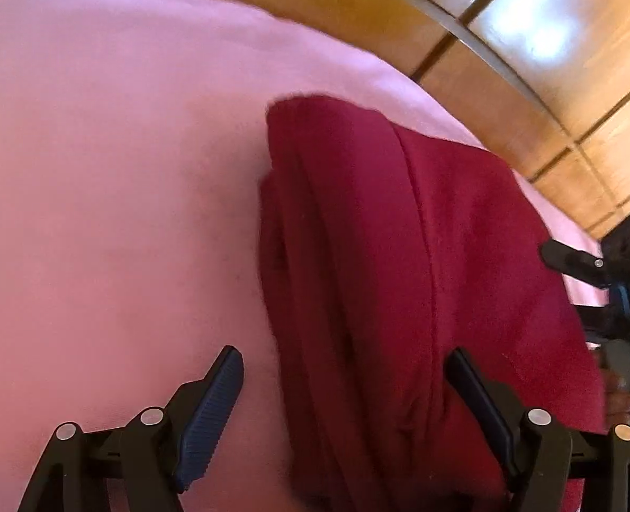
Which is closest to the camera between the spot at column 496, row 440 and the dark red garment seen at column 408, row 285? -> the spot at column 496, row 440
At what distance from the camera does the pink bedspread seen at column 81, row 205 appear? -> ~11.9 cm
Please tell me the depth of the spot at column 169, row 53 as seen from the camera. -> ~20.9 cm
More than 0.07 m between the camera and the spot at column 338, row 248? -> yes
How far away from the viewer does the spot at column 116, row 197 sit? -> ~13.0 cm
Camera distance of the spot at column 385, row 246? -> ~10.6 cm
